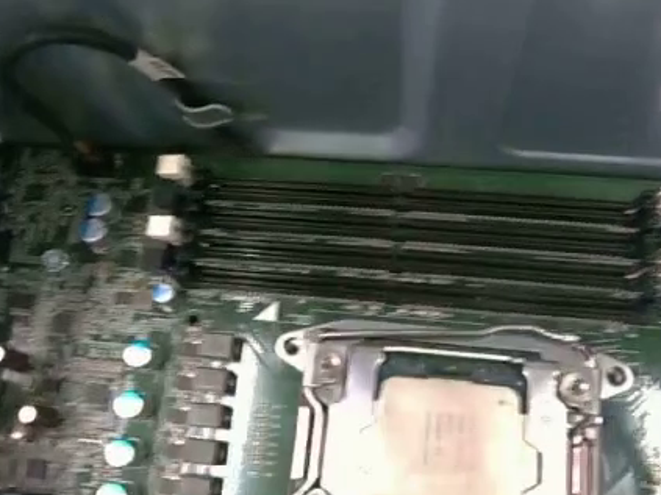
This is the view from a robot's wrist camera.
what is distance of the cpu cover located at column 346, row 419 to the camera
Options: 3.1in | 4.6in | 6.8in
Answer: 6.8in
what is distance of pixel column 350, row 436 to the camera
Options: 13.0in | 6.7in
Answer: 6.7in
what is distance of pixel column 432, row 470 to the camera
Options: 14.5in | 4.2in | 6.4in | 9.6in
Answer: 6.4in
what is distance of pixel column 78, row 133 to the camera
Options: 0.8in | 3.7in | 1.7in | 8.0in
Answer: 8.0in
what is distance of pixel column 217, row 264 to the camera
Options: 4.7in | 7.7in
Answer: 7.7in
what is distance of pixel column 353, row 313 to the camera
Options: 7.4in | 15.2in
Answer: 7.4in
